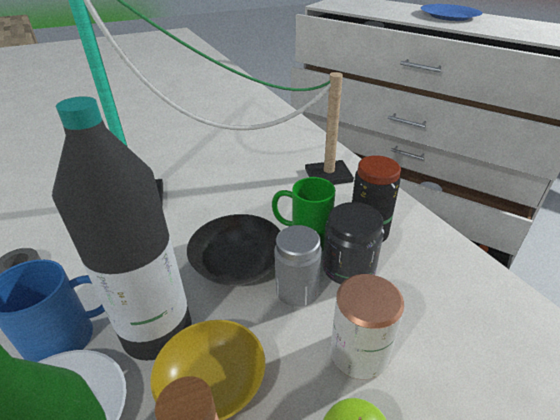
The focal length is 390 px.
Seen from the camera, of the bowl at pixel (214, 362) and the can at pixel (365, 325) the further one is the bowl.
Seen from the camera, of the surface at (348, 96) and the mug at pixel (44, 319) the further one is the surface at (348, 96).
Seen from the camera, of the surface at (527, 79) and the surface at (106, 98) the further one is the surface at (527, 79).
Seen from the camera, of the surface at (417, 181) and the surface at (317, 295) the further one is the surface at (417, 181).
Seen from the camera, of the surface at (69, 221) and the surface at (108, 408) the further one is the surface at (108, 408).
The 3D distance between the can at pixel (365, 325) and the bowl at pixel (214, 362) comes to 199 mm.
